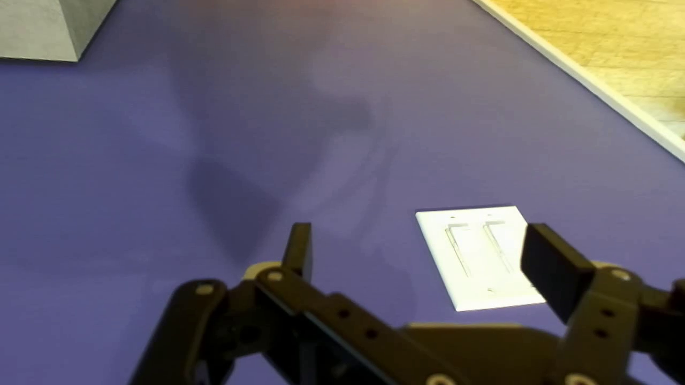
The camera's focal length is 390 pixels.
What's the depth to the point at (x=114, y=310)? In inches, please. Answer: The point at (x=114, y=310) sits about 12.8 inches away.
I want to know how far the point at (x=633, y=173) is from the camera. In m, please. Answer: The point at (x=633, y=173) sits about 0.533 meters away.
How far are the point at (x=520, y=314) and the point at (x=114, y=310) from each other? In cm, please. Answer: Around 35.4 centimeters.
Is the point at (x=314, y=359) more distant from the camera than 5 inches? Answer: no
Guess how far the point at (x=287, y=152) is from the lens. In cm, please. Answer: Its depth is about 48.9 centimeters.
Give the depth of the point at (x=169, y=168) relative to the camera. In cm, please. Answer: Roughly 44.5 centimeters.
